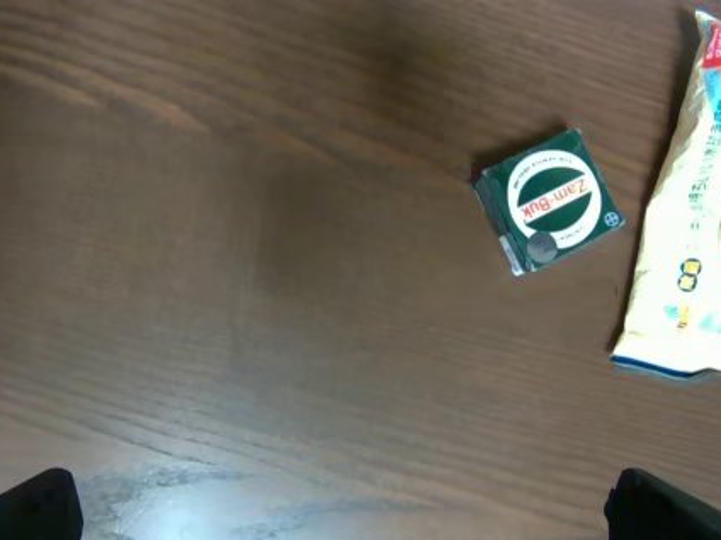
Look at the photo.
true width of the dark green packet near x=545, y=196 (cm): 6.5
